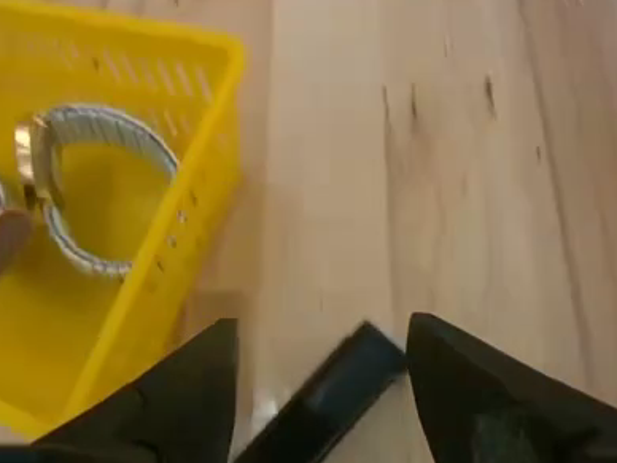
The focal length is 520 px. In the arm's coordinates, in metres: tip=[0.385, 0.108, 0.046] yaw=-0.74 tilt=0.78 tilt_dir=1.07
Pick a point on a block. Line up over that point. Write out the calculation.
Block: pixel (318, 409)
Spot straight below the gripper: (352, 370)
Error right in the picture ~ -0.010 m
Error up in the picture ~ -0.010 m
Picture right, in the arm's axes = (cos(yaw), sin(yaw)) = (cos(-0.74), sin(-0.74)) = (0.738, -0.674)
Picture up, in the arm's axes = (-sin(yaw), cos(yaw)) = (0.674, 0.738)
Move = error right * picture right + error up * picture up = -0.010 * (0.738, -0.674) + (-0.010) * (0.674, 0.738) = (-0.014, -0.001) m
New position = tip + move = (0.385, 0.108) + (-0.014, -0.001) = (0.371, 0.107) m
Distance to move = sqrt((-0.014)**2 + (-0.001)**2) = 0.014 m
Already lined up (within 0.02 m)? 0.014 < 0.02, so yes
